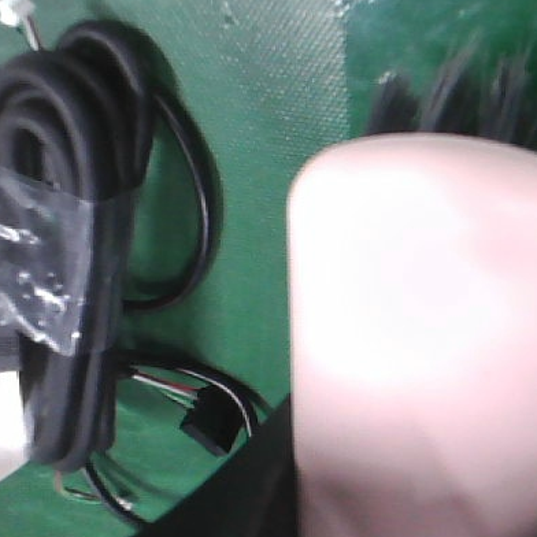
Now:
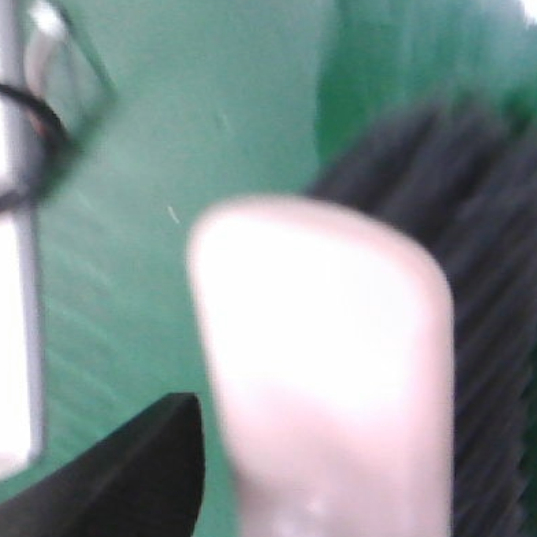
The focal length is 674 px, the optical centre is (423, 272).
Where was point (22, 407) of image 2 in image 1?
[12, 403]
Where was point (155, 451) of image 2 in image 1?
on the gripper
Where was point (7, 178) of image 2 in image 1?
out of view
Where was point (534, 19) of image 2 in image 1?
out of view
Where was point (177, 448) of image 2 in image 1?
on the gripper
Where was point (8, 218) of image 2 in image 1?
out of view
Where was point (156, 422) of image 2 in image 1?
on the gripper
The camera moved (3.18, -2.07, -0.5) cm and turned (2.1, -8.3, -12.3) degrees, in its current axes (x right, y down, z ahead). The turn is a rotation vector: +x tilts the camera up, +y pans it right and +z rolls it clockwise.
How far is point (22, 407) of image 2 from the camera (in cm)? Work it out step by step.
Match in image 1: (12, 403)
Lens distortion: small
With the camera's turn undone = (12, 403) rotated by (-2.1, 8.3, 12.3) degrees = (114, 343)
Disparity in x = 114 - 22 = 92 px
Pixels from centre = 114 - 423 = -309 px
Depth = (focal length * move right - pixels from centre * move ahead) / disparity = (674 * 3.18 - (-309) * (-0.5)) / 92 = (2143.32 - 154.5) / 92 = 1988.82 / 92 = 21.6 cm
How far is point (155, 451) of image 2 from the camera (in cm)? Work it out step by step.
Match in image 1: it moves with the camera, so can't triangulate
Depth ≈ 9.9 cm
